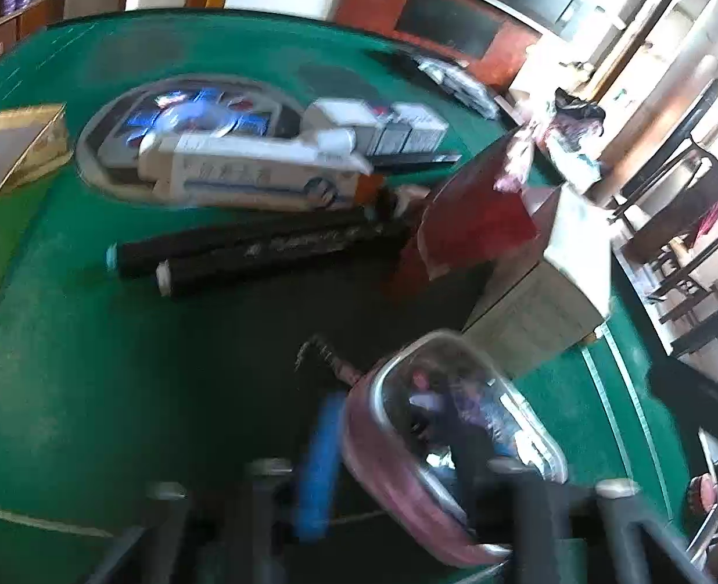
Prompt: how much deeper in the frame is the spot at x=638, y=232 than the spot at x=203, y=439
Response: 91.7 centimeters

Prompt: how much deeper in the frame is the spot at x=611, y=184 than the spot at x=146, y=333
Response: 209.0 centimeters

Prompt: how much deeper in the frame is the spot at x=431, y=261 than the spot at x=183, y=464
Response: 5.6 centimeters

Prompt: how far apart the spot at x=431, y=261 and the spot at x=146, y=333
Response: 14.1 centimeters

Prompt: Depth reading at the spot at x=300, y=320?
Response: 17.3 centimeters

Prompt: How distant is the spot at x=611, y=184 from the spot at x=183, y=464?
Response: 309.6 centimeters

